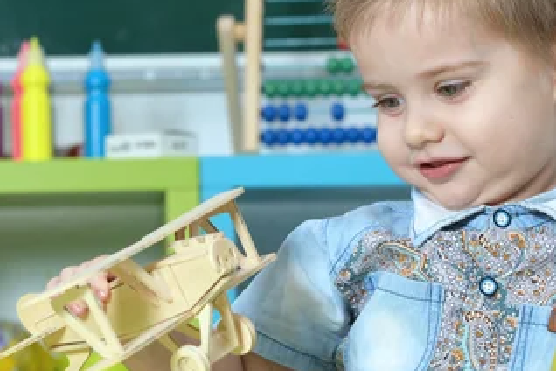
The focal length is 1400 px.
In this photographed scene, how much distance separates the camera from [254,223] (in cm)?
242

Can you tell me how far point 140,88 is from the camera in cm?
244

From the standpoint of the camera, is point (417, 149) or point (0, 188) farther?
point (0, 188)

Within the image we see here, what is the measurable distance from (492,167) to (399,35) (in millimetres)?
121

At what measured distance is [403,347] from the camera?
1045mm

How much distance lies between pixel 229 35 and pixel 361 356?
1.18 m

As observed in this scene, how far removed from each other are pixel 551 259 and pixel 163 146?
110 centimetres

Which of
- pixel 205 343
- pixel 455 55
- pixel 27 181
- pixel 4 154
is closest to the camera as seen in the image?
pixel 205 343

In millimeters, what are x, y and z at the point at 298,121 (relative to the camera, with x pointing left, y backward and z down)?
(-33, -2326, -106)

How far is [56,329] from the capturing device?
27.2 inches

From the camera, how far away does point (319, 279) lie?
110cm

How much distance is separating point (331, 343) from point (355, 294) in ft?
0.14

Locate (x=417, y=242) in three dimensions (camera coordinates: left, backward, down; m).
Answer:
(-0.11, -1.07, 0.04)

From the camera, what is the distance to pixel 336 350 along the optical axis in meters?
1.10

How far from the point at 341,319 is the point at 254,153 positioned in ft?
3.60

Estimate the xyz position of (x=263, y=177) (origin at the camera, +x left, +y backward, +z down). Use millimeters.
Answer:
(21, -1974, -11)

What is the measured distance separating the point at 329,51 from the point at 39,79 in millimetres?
518

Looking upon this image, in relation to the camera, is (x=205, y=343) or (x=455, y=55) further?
(x=455, y=55)

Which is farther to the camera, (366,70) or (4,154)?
(4,154)

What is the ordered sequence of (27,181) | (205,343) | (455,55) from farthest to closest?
(27,181) > (455,55) > (205,343)

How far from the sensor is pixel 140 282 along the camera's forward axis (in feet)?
2.32

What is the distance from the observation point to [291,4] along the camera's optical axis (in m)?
2.43

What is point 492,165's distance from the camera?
104cm
